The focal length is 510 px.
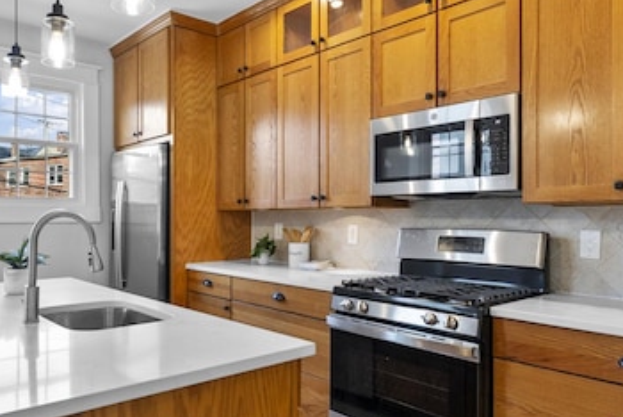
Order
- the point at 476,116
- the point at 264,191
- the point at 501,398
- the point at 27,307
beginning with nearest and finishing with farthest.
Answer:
the point at 27,307, the point at 501,398, the point at 476,116, the point at 264,191

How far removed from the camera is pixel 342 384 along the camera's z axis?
7.98 ft

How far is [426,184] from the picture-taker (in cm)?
258

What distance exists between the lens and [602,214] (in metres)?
2.39

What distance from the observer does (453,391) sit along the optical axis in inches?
81.7

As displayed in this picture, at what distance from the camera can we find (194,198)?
11.5ft

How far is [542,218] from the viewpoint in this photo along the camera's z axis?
2.57 metres

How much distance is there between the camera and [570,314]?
1945 mm

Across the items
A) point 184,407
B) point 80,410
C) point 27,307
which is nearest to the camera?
point 80,410

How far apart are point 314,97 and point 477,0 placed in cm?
99

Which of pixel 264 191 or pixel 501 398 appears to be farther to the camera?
pixel 264 191

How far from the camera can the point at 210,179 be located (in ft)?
11.9

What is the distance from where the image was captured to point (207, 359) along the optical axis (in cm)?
118

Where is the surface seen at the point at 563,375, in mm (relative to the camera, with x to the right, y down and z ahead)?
(825, 566, 1878)

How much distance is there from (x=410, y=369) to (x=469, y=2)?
1619 millimetres

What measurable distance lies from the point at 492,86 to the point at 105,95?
9.74 feet

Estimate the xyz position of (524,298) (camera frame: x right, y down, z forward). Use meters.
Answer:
(0.85, 0.38, 2.28)

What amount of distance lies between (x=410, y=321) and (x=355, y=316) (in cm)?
28

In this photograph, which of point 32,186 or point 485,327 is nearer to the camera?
point 485,327

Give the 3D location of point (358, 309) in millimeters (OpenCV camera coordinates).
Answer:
(194, 459, 2371)

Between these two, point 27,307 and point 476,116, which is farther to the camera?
point 476,116

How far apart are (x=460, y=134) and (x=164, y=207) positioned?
194 centimetres

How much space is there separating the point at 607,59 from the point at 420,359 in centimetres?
131
